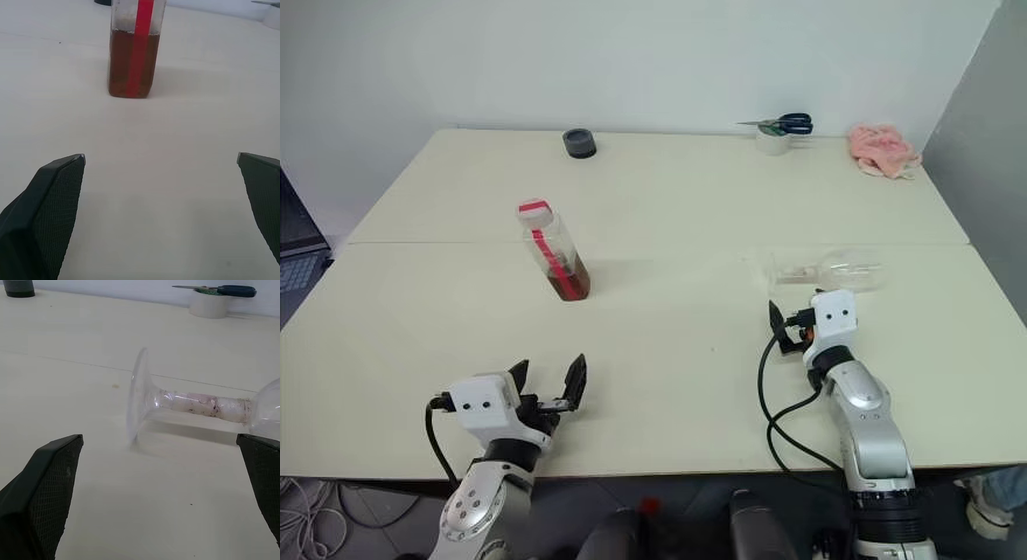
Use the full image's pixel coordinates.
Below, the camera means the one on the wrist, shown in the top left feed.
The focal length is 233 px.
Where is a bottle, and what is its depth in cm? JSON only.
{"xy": [135, 47], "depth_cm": 19.9}
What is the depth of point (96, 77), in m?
0.254
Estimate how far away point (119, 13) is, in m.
0.185
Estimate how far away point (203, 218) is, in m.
0.119
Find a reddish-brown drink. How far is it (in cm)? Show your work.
Location: (123, 66)
Edges: (109, 47), (157, 49)
Apparent size = sqrt((157 - 109)^2 + (49 - 47)^2) = 48 px
Physical size: about 4.2 cm
Depth = focal length * physical size / apparent size = 233 * 4.2 / 48 = 20.4 cm
